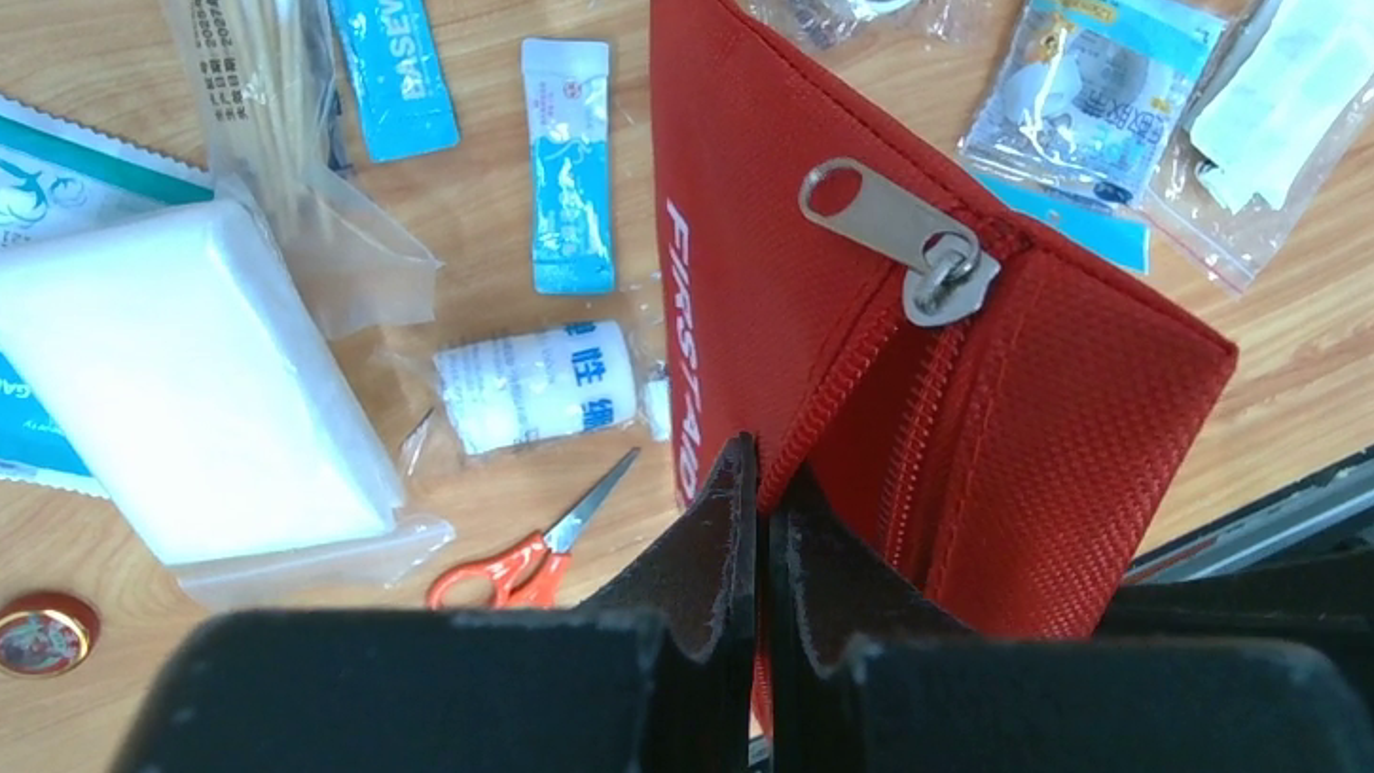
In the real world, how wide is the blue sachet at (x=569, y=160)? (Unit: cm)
My estimate is 2.3 cm.
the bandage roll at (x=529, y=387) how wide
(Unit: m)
Approximately 0.031 m.
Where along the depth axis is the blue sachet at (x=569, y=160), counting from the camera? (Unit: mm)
That's 243 mm.
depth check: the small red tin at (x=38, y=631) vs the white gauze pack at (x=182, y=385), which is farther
The small red tin, it's more distant.
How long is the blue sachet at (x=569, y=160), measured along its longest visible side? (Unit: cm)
Roughly 7.6 cm at its longest.
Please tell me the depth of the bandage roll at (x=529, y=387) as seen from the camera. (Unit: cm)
Roughly 23.7 cm from the viewpoint.
